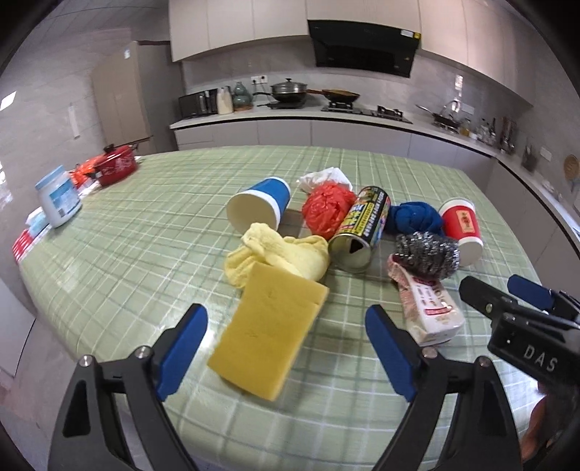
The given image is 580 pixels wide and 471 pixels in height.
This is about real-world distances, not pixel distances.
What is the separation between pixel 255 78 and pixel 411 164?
1.976 m

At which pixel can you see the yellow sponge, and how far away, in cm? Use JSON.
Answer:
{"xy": [270, 333], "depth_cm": 15.3}

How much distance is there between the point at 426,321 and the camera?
0.505 feet

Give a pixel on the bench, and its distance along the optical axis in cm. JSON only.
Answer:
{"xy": [145, 254], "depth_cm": 28.3}

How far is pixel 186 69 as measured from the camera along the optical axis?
1690mm

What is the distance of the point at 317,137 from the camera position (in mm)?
1512

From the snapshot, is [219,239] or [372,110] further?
[372,110]

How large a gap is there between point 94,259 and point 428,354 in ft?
1.439

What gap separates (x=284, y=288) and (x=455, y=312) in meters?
0.161

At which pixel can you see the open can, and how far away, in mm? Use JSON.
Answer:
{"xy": [359, 228], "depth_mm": 224}

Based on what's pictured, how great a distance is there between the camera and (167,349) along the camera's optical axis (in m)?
0.071

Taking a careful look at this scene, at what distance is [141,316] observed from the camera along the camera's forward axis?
0.205 m

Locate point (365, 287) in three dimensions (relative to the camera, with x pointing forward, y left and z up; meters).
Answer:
(0.228, -0.090, -0.044)

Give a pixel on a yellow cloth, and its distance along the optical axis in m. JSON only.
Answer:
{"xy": [279, 254], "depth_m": 0.201}

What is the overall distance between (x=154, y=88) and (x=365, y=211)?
2.286 meters

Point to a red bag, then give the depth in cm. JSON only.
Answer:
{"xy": [326, 210], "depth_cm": 27.6}

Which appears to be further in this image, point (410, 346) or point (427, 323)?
point (427, 323)

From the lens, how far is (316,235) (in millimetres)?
259

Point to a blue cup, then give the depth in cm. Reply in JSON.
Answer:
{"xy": [261, 207], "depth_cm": 26.5}

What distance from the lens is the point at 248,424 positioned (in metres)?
0.131

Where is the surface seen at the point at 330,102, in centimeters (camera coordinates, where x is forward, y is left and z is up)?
(151.6, -38.8, 119.0)

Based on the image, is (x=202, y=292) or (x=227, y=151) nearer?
(x=202, y=292)

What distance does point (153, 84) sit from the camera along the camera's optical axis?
4.563ft
